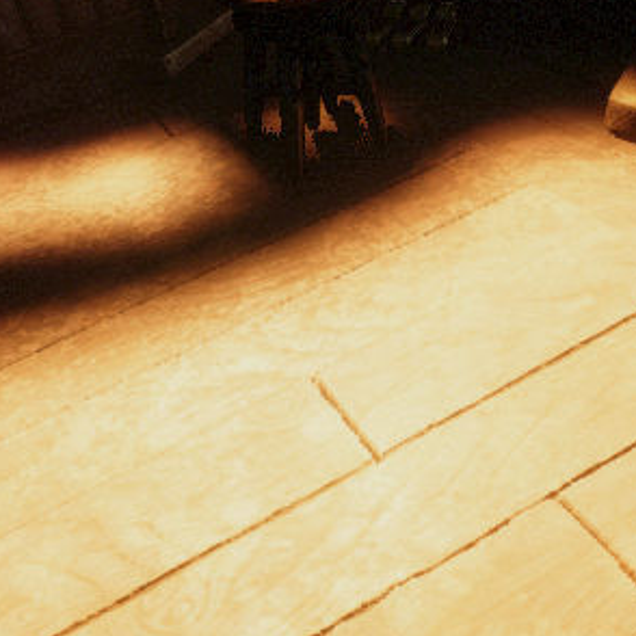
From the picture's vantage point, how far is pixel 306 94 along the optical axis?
1.98 meters

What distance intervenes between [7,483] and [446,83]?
180 centimetres

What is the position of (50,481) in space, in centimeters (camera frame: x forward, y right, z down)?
(132, -54, 33)

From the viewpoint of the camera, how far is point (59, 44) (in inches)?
123

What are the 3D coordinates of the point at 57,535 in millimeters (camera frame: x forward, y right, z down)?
(1222, -489, 409)

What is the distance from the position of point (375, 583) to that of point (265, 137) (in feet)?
5.06

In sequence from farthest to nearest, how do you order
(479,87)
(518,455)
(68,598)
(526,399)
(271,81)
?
1. (271,81)
2. (479,87)
3. (526,399)
4. (518,455)
5. (68,598)

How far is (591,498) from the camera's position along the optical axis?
3.83ft

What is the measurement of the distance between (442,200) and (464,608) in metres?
1.12

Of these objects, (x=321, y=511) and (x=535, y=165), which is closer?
(x=321, y=511)

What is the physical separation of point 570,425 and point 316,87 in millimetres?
1192

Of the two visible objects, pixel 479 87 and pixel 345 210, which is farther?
pixel 479 87

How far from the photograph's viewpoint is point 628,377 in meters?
1.35

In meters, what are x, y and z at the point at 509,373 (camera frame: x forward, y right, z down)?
(1.40, 0.37, 0.12)

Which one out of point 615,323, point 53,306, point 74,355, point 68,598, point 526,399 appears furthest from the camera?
point 53,306

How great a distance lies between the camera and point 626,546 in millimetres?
1096

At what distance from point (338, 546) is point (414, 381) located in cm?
40

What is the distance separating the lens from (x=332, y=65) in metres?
2.13

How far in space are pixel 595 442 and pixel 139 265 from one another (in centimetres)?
118

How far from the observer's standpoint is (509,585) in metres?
1.07

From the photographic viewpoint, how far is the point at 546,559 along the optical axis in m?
1.09

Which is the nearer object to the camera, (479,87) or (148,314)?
(148,314)

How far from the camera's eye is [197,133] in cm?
233
